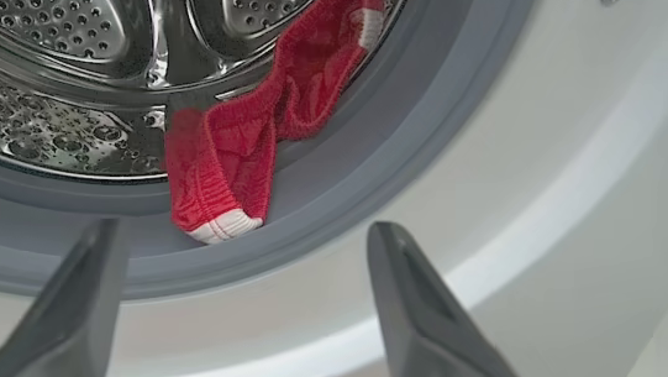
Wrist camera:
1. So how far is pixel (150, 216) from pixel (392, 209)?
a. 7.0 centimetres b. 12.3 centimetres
b
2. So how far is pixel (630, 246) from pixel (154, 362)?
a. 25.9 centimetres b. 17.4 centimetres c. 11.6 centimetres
a
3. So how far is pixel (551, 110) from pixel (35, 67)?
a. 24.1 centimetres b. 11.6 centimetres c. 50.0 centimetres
c
